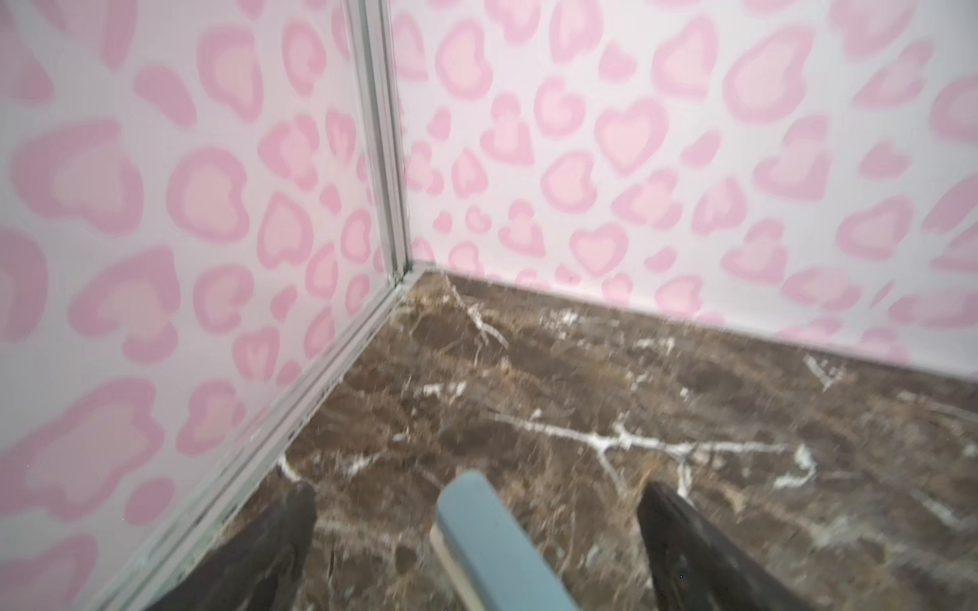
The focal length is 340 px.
Tell the distance of the fingers tips to the blue-grey block.
Answer:
11.5cm
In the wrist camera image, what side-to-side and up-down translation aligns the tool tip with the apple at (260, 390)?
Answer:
Not found
